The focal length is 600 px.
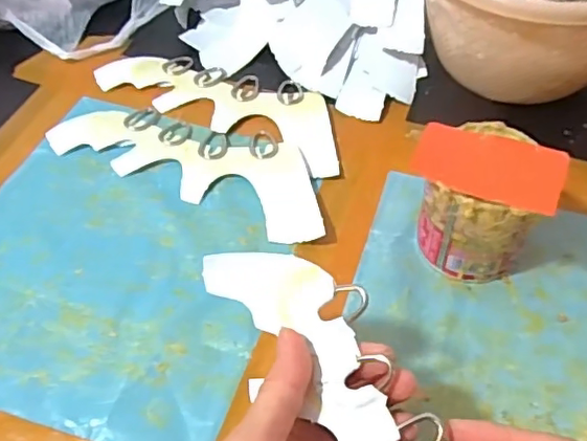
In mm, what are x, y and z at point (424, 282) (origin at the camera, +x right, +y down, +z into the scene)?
(82, 39, 370)

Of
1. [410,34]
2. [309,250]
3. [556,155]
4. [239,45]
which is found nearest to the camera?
[556,155]

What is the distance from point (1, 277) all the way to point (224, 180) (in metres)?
0.16

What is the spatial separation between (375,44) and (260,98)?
100mm

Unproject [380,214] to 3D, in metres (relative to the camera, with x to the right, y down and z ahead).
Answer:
(0.059, -0.003, 0.406)

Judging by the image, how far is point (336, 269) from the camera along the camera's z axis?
0.38 meters

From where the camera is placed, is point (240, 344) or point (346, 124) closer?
point (240, 344)

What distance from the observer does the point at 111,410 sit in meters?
0.32

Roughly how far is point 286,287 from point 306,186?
0.496 ft

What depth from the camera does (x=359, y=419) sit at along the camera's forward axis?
9.63 inches

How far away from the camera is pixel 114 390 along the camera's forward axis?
1.085ft

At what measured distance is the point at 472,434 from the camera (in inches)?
9.51

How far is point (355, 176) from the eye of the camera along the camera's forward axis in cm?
42.6

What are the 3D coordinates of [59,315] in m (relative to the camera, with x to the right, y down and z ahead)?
(-0.144, 0.059, 0.365)

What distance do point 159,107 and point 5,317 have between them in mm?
201

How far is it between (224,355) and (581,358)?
202 millimetres

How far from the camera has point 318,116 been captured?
46.2 centimetres

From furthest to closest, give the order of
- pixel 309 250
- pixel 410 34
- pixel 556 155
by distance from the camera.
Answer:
pixel 410 34 > pixel 309 250 > pixel 556 155

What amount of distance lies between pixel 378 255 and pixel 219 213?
0.367ft

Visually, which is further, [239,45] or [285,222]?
[239,45]

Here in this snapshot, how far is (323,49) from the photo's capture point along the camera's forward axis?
19.43 inches

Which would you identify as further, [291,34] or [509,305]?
[291,34]

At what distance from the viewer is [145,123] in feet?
1.54
